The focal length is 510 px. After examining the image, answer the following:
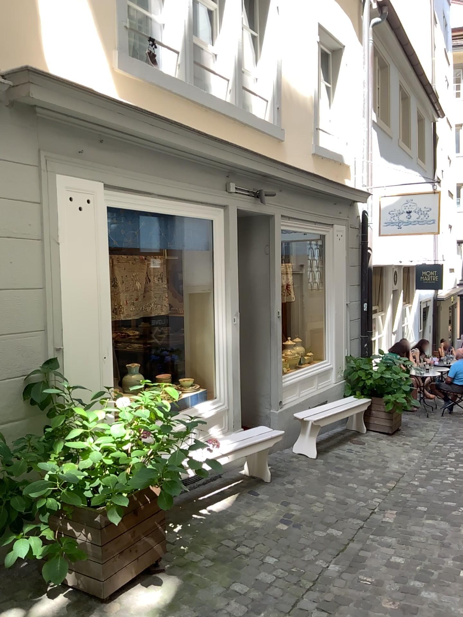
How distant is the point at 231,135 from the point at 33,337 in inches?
107

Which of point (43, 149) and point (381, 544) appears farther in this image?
point (381, 544)

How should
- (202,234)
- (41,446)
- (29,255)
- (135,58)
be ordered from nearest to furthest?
(41,446) < (29,255) < (135,58) < (202,234)

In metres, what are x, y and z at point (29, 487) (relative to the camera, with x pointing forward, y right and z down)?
(2.70, -1.07, 0.95)

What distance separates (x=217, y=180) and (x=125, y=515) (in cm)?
310

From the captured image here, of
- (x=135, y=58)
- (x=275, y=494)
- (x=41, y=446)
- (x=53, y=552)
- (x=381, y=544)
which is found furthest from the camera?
(x=275, y=494)

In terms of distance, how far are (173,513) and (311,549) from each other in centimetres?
104

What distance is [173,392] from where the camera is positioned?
125 inches

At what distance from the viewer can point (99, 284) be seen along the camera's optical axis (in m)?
3.69

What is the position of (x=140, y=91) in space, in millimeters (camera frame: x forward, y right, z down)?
(3945, -710, -1651)

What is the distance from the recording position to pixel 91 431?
9.15 feet

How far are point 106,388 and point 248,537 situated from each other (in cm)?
147

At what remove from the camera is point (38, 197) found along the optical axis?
3.21 m

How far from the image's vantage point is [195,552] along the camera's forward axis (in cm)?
337

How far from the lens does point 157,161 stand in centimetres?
416

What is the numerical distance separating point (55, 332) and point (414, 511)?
10.5ft

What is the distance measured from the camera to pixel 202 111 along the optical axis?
4652 mm

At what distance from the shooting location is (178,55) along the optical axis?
458cm

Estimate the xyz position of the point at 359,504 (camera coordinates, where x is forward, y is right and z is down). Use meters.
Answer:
(4.41, 1.09, 1.69)

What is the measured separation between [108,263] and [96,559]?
2.03 m

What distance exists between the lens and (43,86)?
3027mm

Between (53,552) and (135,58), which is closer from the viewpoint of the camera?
(53,552)
